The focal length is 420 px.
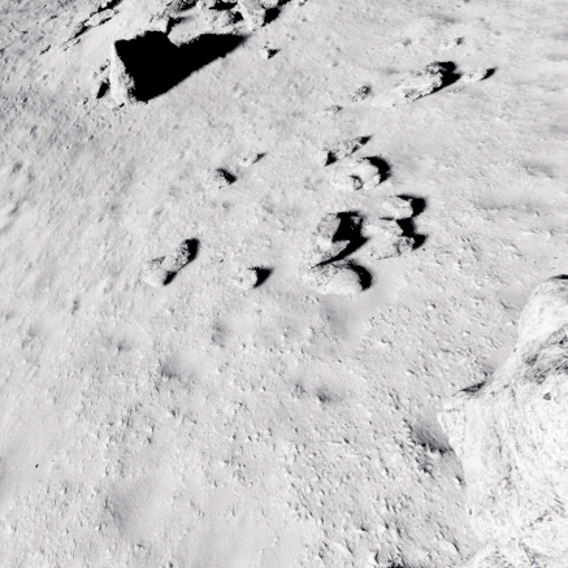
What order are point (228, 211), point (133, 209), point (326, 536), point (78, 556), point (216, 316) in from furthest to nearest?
1. point (133, 209)
2. point (228, 211)
3. point (216, 316)
4. point (78, 556)
5. point (326, 536)

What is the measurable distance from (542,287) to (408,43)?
11.5 meters

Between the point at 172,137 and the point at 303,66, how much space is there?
16.9 ft

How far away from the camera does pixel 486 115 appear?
8945 mm

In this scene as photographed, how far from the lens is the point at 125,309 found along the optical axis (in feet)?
28.1

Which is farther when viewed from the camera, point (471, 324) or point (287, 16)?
point (287, 16)

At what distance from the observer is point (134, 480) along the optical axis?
5.77 metres

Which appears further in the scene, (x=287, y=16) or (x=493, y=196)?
(x=287, y=16)

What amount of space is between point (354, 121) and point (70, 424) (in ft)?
30.6

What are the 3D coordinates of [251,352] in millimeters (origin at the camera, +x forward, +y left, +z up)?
(6649, 540, -1098)

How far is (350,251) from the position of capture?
24.4ft

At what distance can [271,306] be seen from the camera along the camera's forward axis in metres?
7.21

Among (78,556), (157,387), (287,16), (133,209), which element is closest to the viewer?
(78,556)

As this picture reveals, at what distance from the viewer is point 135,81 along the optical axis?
16.2m

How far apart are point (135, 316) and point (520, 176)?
296 inches

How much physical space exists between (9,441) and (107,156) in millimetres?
10769

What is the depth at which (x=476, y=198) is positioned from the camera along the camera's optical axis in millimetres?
7324

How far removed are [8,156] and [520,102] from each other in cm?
1882

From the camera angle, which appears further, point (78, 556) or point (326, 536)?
point (78, 556)

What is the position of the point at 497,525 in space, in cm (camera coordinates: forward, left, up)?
(380, -186, -212)

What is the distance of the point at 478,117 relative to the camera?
29.5ft

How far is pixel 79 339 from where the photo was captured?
8.35 meters

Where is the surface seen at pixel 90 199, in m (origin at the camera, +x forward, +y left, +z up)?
(12.94, 6.24, 2.72)
